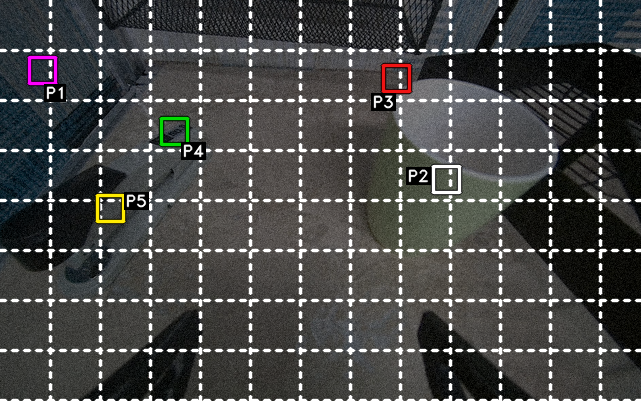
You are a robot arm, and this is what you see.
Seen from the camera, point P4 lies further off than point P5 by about 53 mm.
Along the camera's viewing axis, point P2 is 112 mm out.
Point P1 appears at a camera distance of 248 mm.
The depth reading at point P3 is 365 mm.
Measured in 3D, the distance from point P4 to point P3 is 326 mm.
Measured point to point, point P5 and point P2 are 207 mm apart.
